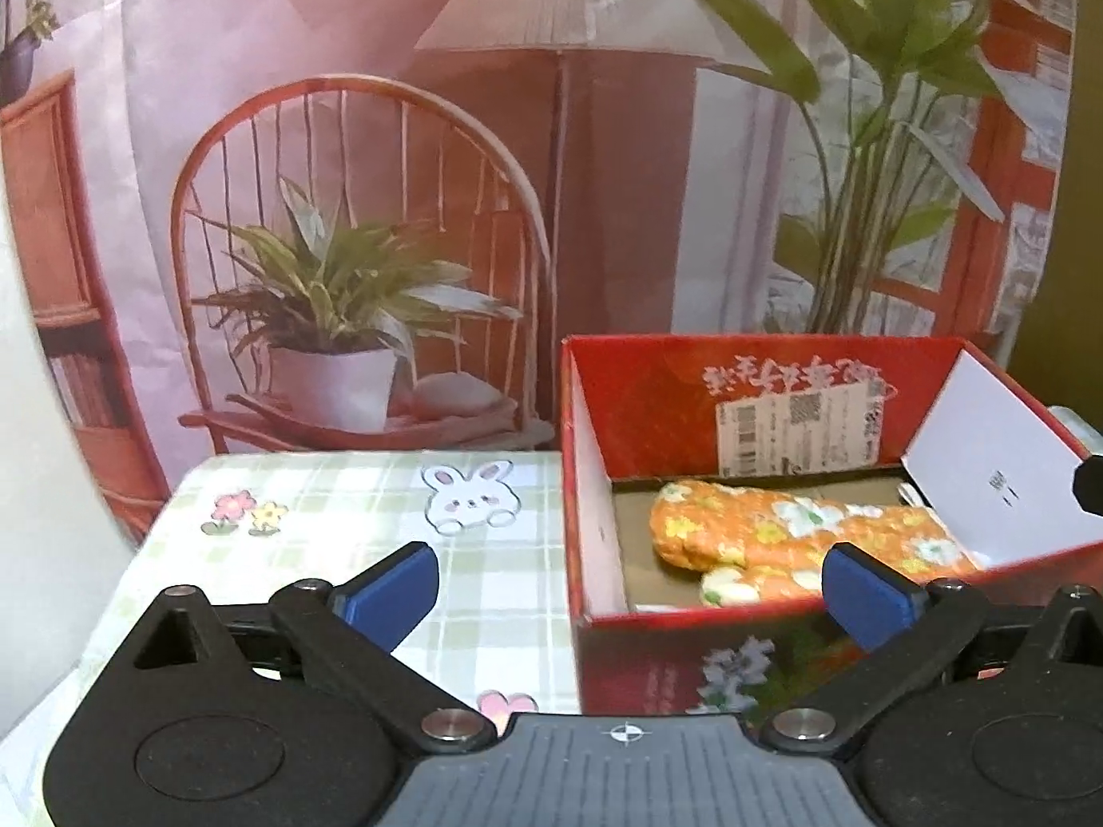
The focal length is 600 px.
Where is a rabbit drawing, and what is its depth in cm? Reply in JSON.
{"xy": [472, 500], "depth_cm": 43.4}
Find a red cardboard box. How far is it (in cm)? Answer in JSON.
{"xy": [951, 427], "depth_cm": 40.4}
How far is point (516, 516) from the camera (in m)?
0.42
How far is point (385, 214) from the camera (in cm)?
45.9
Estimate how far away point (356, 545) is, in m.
0.38
